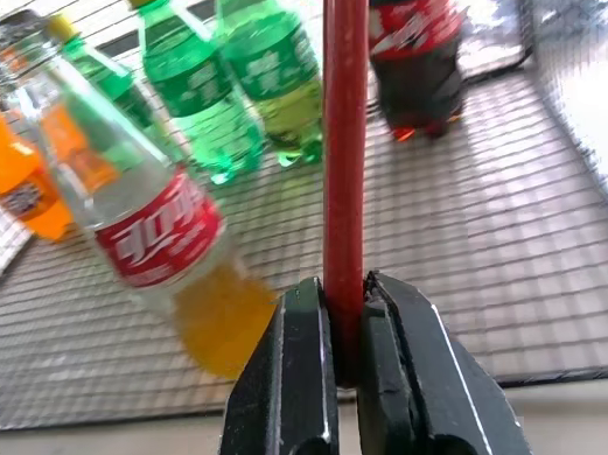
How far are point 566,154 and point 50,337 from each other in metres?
0.373

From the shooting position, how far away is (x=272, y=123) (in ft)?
1.217

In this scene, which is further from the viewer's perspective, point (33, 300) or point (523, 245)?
point (33, 300)

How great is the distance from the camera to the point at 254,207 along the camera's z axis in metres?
0.362

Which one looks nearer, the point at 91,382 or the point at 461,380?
the point at 461,380

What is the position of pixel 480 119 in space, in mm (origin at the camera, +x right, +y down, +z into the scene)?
(124, -76, 330)

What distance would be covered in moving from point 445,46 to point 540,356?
0.666 ft

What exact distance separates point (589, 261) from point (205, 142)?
28.8 centimetres

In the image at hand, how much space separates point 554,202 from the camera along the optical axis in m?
0.251

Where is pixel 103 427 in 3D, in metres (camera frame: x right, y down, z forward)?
(-0.116, 0.116, 0.258)

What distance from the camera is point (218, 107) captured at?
0.371m

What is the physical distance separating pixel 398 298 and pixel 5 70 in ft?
0.597

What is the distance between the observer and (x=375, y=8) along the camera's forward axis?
29.2 centimetres

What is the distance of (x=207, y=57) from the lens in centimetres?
34.7

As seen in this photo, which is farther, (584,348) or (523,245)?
(523,245)

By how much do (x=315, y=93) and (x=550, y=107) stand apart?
0.542 ft

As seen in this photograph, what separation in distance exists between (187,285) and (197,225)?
2.9cm

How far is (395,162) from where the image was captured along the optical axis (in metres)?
0.331

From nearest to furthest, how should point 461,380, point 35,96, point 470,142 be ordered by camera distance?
point 461,380
point 35,96
point 470,142

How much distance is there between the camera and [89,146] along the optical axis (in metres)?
0.192

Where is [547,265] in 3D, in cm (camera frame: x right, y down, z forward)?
(11.9, 1.9, 22.6)

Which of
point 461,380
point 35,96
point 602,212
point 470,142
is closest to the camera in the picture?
point 461,380

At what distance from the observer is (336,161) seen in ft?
0.267
